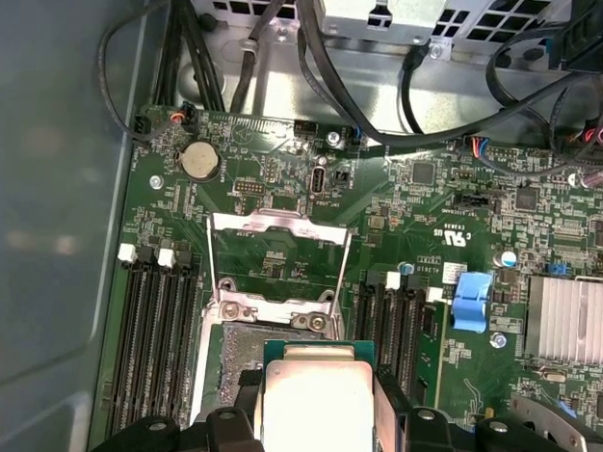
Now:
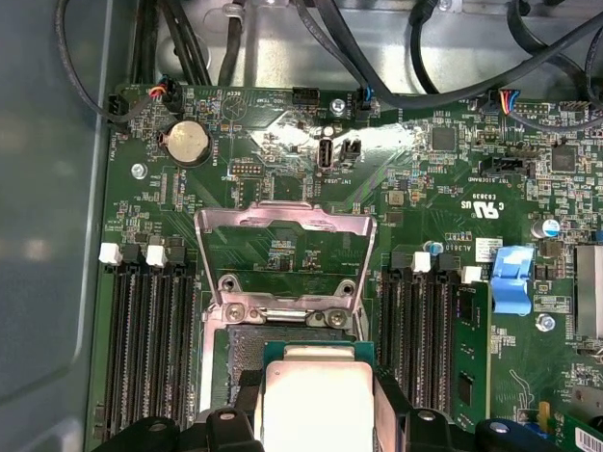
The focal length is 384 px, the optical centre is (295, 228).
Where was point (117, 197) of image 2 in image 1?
[136, 203]
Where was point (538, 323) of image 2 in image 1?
[492, 340]
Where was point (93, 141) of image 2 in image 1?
[119, 152]
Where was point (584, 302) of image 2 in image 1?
[533, 325]
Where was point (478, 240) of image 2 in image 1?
[446, 264]
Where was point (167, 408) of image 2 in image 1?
[165, 388]
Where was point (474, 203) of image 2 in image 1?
[445, 232]
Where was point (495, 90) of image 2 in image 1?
[469, 135]
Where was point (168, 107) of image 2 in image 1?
[185, 129]
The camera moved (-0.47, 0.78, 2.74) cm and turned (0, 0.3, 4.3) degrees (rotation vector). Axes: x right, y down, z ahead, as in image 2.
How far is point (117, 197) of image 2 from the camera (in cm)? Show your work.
Match in image 1: (136, 203)
Lens distortion: small
Without the rotation = (136, 203) rotated by (0, -0.3, -4.3) degrees = (132, 215)
Parallax in y = 215 - 197 = 18 px
Pixels from centre = 215 - 228 = -13 px
Depth = (focal length · move down - pixels from centre · move ahead) / parallax = (384 · 0.78 - (-13) · 2.74) / 18 = (299.52 - (-35.62)) / 18 = 335.14 / 18 = 18.6 cm
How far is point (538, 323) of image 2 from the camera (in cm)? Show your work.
Match in image 1: (492, 340)
Lens distortion: small
Without the rotation = (492, 340) rotated by (0, -0.3, -4.3) degrees = (497, 325)
Parallax in x = 497 - 538 = -41 px
Pixels from centre = 497 - 295 = 202 px
Depth = (focal length · move right - pixels from centre · move ahead) / parallax = (384 · (-0.47) - 202 · 2.74) / (-41) = (-180.48 - 553.48) / (-41) = -733.96 / (-41) = 17.9 cm
